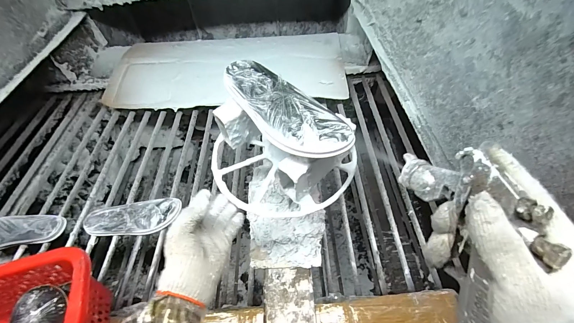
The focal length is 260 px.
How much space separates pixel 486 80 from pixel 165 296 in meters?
0.640

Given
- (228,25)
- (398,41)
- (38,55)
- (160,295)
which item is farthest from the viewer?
(228,25)

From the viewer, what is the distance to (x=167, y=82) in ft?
3.627

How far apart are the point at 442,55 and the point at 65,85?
1.426m

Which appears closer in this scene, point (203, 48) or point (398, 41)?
point (398, 41)

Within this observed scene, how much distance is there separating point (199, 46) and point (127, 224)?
880mm

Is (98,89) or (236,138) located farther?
(98,89)

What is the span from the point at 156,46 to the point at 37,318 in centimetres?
115.1

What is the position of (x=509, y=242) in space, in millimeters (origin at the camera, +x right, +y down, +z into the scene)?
(148, 54, 173)

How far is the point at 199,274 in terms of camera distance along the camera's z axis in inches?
13.36

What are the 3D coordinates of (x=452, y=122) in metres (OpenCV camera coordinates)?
(0.378, -0.090, 0.591)

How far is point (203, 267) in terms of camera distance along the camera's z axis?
34.6cm

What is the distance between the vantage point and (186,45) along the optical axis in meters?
1.265

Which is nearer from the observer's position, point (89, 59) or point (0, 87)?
point (0, 87)

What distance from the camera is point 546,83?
14.74 inches

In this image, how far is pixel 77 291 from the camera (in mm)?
450

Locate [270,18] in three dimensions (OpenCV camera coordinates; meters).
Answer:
(-0.100, -0.897, 1.628)

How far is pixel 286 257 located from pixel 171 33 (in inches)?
66.19

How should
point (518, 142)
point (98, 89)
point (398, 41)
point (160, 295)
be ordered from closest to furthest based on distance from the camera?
point (160, 295)
point (518, 142)
point (398, 41)
point (98, 89)

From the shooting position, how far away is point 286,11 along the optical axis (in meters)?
1.587

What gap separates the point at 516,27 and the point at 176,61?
1.147m

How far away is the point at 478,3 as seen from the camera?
49.9cm

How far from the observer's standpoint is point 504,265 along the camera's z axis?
17.2cm
